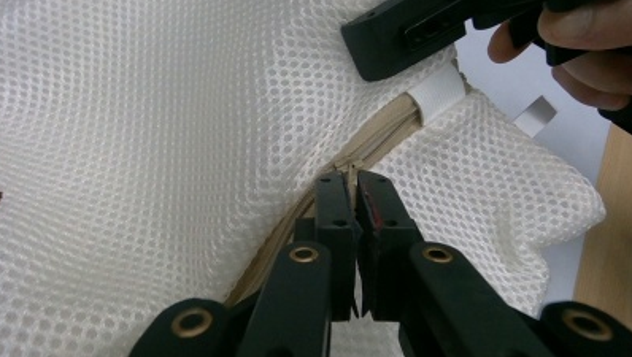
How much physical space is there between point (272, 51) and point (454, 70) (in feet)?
0.274

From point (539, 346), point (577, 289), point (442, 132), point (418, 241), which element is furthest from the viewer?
point (577, 289)

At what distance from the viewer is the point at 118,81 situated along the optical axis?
18.7cm

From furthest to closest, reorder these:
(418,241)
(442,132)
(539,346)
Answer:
(442,132), (418,241), (539,346)

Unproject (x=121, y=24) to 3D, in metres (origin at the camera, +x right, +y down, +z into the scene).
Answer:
(-0.104, -0.083, 0.184)

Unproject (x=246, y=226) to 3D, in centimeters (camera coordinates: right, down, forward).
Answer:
(-2.8, 1.9, 13.8)

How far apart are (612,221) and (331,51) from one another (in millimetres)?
269

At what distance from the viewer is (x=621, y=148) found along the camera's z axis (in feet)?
1.029

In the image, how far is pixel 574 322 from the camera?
0.056 m

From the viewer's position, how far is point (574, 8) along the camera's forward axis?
0.131 m

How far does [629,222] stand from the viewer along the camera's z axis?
10.71 inches

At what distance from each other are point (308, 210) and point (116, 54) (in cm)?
14.3

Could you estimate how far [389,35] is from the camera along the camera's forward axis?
0.136 metres

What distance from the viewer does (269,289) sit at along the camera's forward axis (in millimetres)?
61

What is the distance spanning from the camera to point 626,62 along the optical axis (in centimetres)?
15.3

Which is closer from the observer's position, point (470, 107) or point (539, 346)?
point (539, 346)

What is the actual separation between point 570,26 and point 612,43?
1.6cm

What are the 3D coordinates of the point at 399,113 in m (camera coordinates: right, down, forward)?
(0.036, -0.028, 0.151)

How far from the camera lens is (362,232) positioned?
8.9cm

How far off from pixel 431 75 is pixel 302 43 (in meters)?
0.059

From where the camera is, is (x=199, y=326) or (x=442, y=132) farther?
(x=442, y=132)

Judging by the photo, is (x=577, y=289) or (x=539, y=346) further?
(x=577, y=289)
